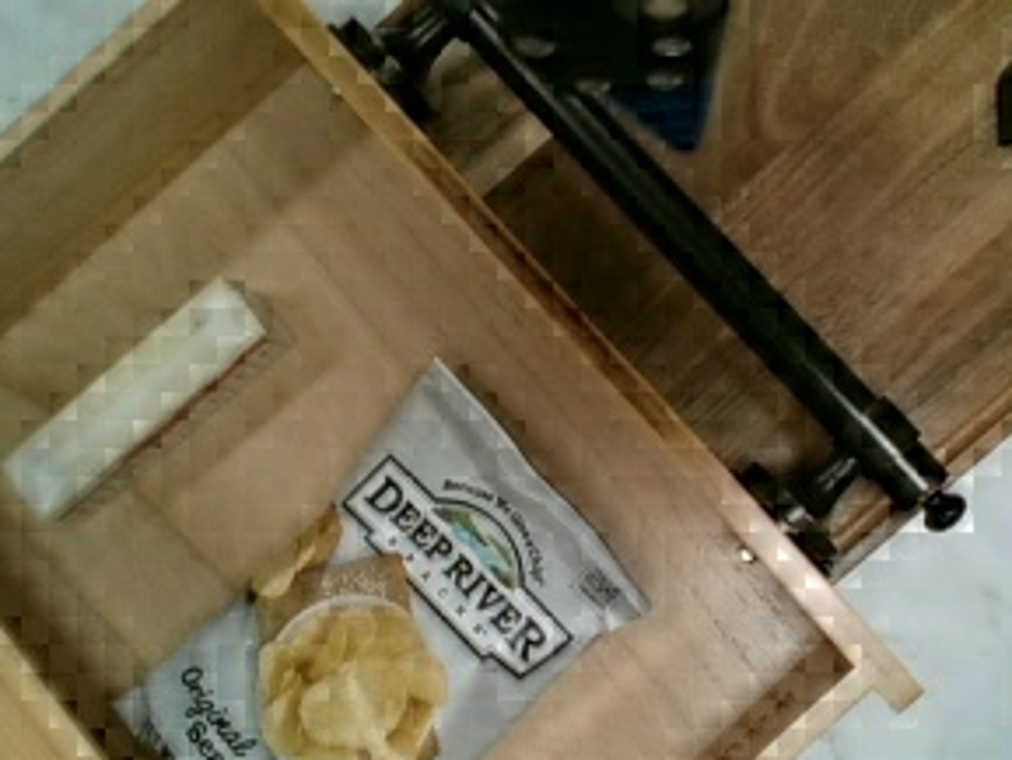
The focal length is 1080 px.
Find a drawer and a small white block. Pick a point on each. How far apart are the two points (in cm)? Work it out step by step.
Drawer: at (618, 527), depth ≈ 43.7 cm
Small white block: at (134, 397), depth ≈ 42.5 cm
Gap across the image ≈ 19.6 cm
Depth gap = 43.7 − 42.5 = 1.2 cm
Total distance = √(gap across the image² + depth gap²) = √(19.6² + 1.2²) = 19.6 cm
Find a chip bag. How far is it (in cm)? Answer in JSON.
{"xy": [390, 646], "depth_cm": 40.4}
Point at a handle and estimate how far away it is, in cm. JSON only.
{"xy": [705, 264], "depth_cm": 38.6}
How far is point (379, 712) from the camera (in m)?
0.400
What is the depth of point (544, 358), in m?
0.446
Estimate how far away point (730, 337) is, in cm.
45.4
